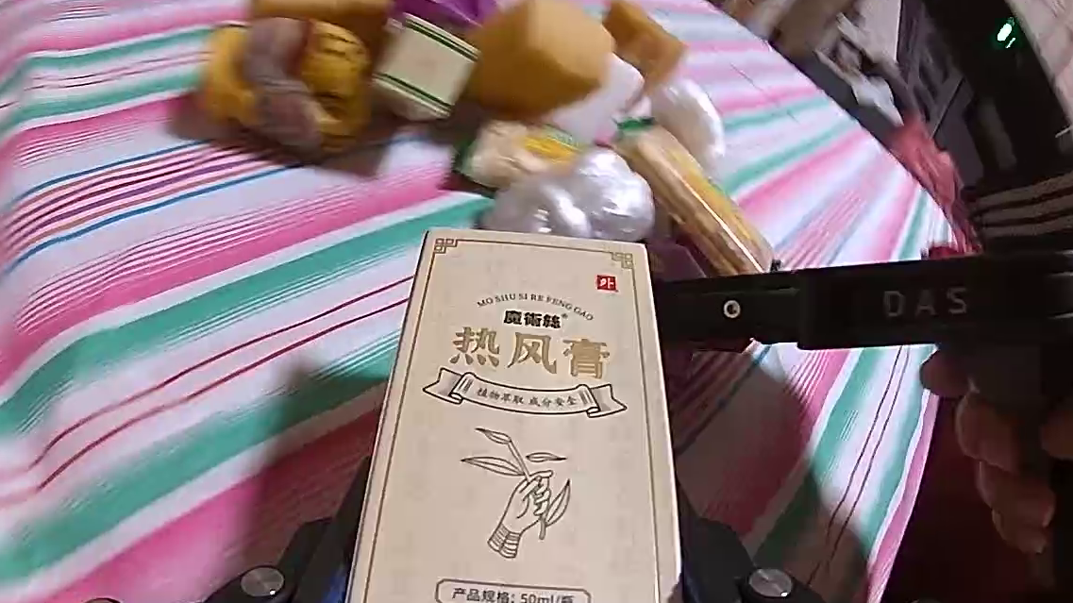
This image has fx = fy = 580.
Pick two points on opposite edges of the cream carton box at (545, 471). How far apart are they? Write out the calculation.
Real size ≈ 5.0 cm
Edge pixels: (374, 457), (673, 483)
Apparent size = √((673 − 374)² + (483 − 457)²) = 300 px
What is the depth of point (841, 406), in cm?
25.0
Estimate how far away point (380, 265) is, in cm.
20.1
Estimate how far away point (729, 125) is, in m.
0.423
